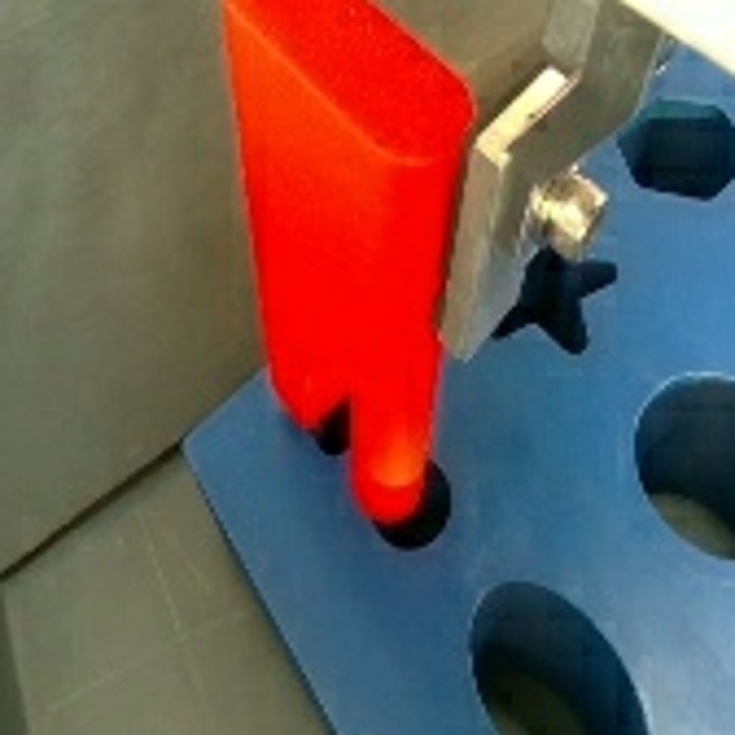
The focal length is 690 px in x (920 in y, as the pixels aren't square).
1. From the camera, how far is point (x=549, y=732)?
20.6 centimetres
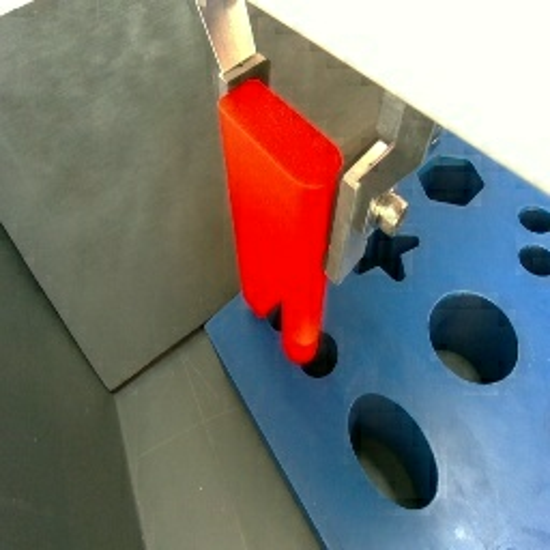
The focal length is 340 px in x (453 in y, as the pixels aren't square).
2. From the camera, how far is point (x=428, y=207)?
22.7 centimetres
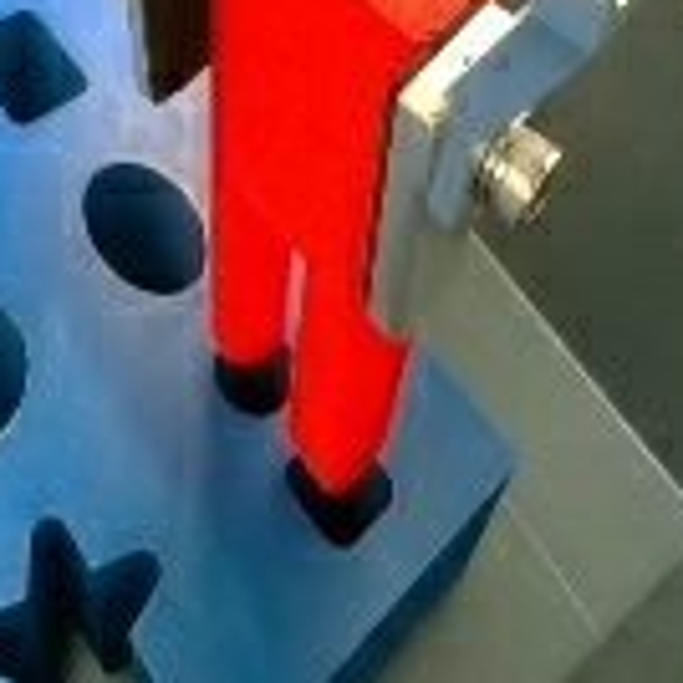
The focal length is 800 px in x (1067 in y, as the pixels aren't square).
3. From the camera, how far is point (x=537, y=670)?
24.4 centimetres
